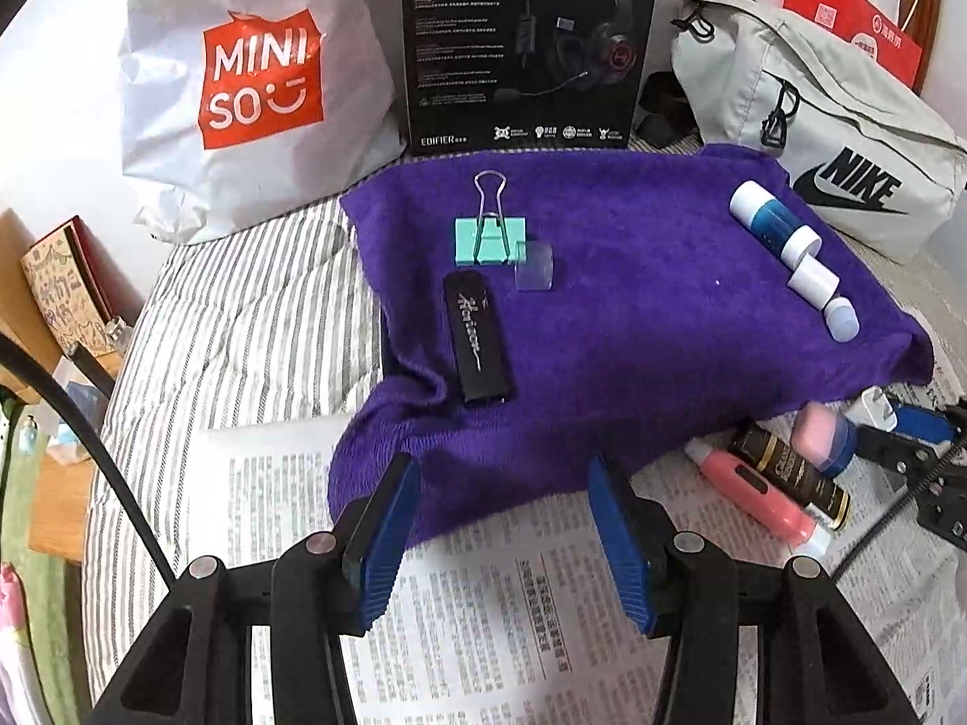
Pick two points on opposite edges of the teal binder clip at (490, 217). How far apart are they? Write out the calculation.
Actual size ≈ 3.8 cm
Opposite edges: (459, 217), (524, 217)
Size in pixels = 524 - 459 = 65 px
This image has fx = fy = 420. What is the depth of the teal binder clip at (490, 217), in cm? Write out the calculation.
Distance from the camera = focal length × actual size / size in pixels = 420 × 3.8 / 65 = 24.6 cm
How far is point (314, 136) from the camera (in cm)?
23.3
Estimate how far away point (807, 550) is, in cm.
13.6
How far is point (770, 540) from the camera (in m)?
0.148
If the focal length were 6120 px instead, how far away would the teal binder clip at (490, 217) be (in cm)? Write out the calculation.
Distance from the camera = focal length × actual size / size in pixels = 6120 × 3.8 / 65 = 357.8 cm
